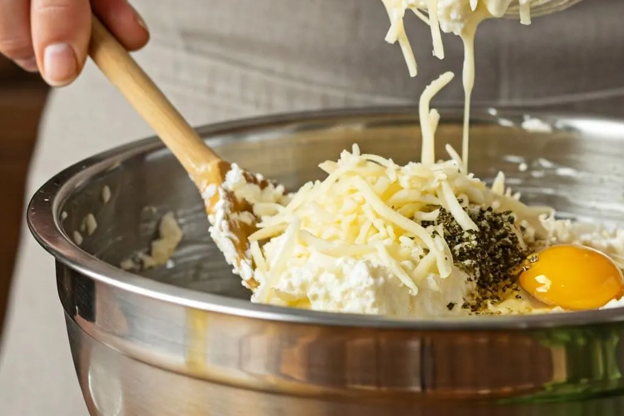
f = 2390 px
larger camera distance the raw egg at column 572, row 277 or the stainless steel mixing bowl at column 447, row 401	The raw egg.
